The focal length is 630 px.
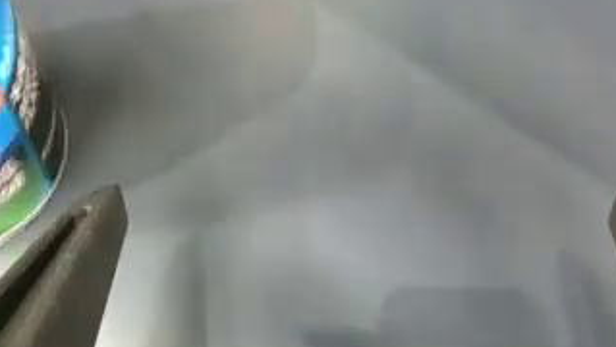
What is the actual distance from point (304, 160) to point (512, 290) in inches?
2.87

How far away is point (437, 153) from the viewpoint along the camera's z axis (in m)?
0.204

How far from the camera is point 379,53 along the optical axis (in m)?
0.221

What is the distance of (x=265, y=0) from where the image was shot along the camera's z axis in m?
0.225

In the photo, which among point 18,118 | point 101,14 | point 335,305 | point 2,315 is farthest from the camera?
point 101,14

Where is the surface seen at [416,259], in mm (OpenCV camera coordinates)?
(32, 25, 183)

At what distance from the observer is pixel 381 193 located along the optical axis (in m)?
0.193

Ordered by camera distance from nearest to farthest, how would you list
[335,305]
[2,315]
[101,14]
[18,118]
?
1. [2,315]
2. [18,118]
3. [335,305]
4. [101,14]

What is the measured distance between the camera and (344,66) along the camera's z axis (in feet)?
0.707

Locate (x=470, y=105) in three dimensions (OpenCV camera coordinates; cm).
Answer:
(5.5, -2.3, 21.6)

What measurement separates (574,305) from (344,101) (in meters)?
0.095

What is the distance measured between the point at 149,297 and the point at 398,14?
13.3cm

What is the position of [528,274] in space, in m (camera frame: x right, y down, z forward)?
(0.066, 0.031, 0.187)

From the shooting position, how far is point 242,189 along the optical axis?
0.185 m

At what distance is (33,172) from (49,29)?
0.219ft

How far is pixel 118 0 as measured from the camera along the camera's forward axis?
0.215 metres

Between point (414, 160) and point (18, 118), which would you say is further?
point (414, 160)

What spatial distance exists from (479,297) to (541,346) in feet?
0.071

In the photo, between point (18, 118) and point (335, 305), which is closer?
point (18, 118)

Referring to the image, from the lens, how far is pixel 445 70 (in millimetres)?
222

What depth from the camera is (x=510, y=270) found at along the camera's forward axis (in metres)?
0.187

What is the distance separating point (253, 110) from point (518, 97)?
92 mm
